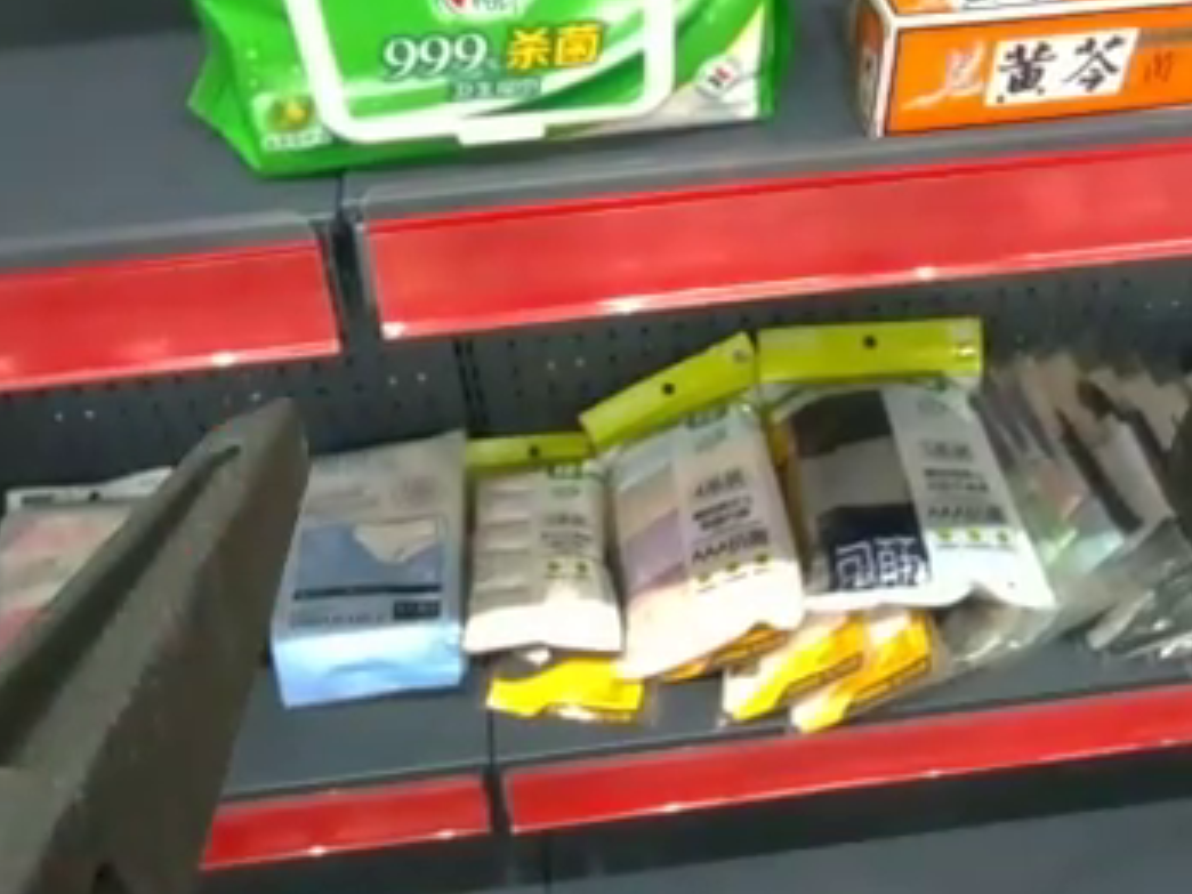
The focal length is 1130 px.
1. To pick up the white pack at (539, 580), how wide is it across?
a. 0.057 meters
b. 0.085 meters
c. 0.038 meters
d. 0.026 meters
b. 0.085 meters
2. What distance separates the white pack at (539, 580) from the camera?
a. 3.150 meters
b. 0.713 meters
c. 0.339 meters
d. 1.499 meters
b. 0.713 meters
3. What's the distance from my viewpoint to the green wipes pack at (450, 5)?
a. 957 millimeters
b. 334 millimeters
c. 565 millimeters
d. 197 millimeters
b. 334 millimeters
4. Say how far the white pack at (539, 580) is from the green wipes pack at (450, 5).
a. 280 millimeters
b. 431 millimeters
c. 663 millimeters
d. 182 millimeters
b. 431 millimeters
